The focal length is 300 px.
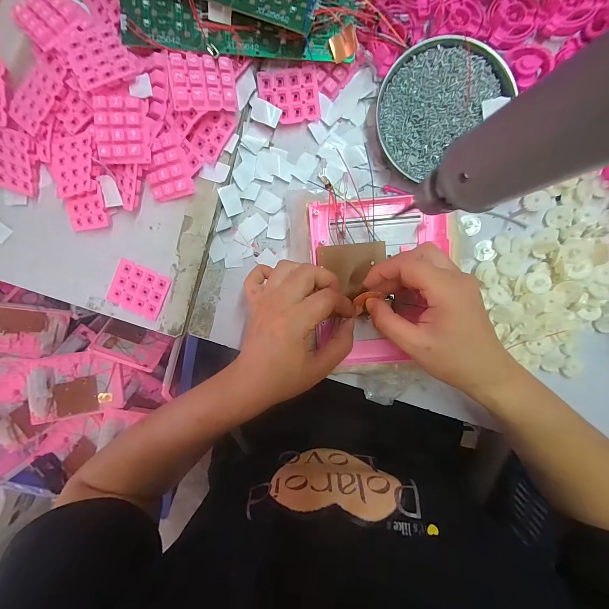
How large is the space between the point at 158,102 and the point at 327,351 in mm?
287

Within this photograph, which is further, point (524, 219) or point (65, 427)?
point (65, 427)

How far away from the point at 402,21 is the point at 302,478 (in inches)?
16.62

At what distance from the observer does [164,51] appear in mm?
279

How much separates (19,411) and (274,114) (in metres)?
0.795

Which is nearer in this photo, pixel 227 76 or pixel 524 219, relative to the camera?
pixel 227 76

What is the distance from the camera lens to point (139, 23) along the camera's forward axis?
273 mm

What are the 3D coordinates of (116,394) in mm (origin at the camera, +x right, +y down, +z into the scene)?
(-413, 198, 658)

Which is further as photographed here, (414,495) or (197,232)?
(197,232)

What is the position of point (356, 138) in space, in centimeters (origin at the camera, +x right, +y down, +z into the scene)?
(5.5, -17.6, 31.7)

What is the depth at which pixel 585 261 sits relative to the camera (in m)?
0.308

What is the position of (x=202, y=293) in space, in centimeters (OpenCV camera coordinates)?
(-11.8, -1.2, 34.4)

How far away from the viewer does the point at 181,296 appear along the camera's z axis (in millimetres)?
330

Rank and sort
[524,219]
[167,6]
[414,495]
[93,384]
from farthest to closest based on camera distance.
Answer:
1. [93,384]
2. [524,219]
3. [167,6]
4. [414,495]

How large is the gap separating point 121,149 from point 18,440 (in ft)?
2.296

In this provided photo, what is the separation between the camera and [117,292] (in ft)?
1.067

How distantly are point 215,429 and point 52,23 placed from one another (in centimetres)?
39.4

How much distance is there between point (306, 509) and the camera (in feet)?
0.705

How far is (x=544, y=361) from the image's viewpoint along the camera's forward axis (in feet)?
1.106

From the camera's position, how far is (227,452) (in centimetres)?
40.0

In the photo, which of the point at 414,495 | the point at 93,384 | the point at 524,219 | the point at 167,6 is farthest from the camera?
the point at 93,384

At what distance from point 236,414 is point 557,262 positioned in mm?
357

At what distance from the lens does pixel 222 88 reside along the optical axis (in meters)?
0.282
